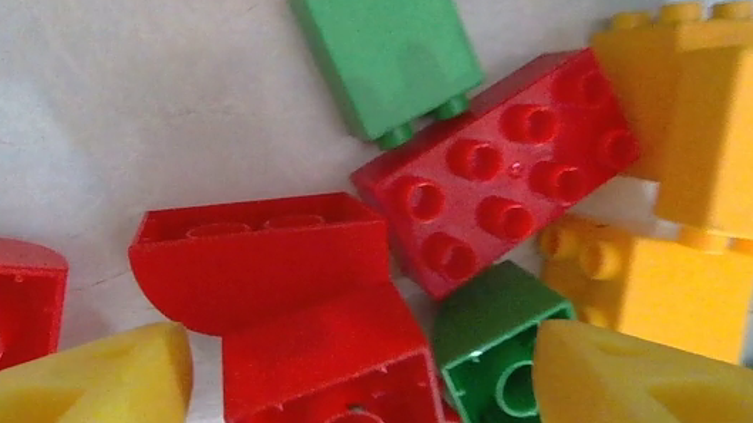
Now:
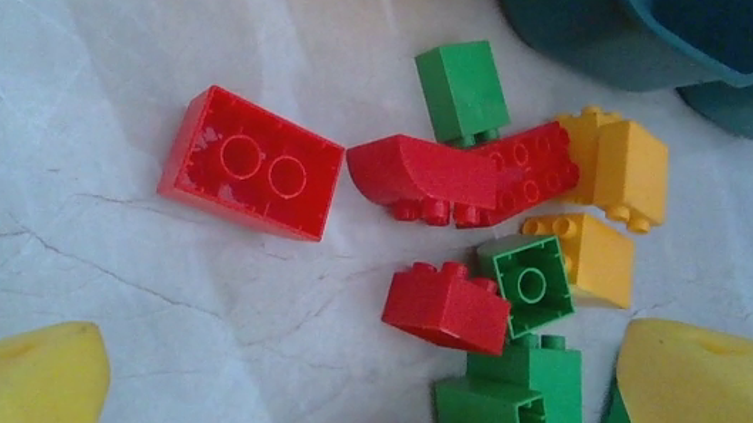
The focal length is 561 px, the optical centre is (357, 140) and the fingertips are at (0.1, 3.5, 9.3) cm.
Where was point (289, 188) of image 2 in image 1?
out of view
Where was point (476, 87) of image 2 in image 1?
[389, 42]
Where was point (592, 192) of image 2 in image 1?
[658, 193]
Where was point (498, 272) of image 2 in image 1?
[454, 390]
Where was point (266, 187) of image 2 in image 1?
out of view
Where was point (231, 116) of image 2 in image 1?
out of view
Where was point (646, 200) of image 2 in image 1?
out of view
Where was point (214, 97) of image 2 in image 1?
out of view
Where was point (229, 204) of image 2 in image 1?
out of view
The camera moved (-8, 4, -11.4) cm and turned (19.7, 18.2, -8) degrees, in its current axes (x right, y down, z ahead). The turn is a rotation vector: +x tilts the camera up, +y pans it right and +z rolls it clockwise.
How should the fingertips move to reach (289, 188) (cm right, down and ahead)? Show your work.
Match in image 1: out of view, so can't triangulate
Depth ~ 17.1 cm
Right of the camera = (x - centre x) * depth / focal length = (289 - 357) * 17.1 / 561 = -2.1 cm
Down from the camera = (y - centre y) * depth / focal length = (188 - 140) * 17.1 / 561 = 1.5 cm
From the fingertips = (right, down, depth) - fingertips = (-2.1, 1.5, 17.1) - (0.1, 3.5, 9.3) = (-2.2, -2.0, 7.8) cm
Would closing now pinch that exact spot? no
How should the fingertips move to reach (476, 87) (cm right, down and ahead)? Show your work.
Match in image 1: (389, 42)
Lens distortion: small
Without the rotation = (389, 42) rotated by (-19.7, -18.2, 8) degrees = (206, 230)
Shift in x = 206 - 476 = -270 px
Pixels from centre = 206 - 357 = -151 px
Depth = (focal length * move right - pixels from centre * move ahead) / shift = (561 * (-8) - (-151) * (-11.4)) / (-270) = (-4488 - 1721.4) / (-270) = -6209.4 / (-270) = 23.0 cm
Right of the camera = (x - centre x) * depth / focal length = (476 - 357) * 23.0 / 561 = 4.9 cm
Down from the camera = (y - centre y) * depth / focal length = (87 - 140) * 23.0 / 561 = -2.2 cm
From the fingertips = (right, down, depth) - fingertips = (4.9, -2.2, 23.0) - (0.1, 3.5, 9.3) = (4.8, -5.7, 13.7) cm
Would closing now pinch that exact spot? no
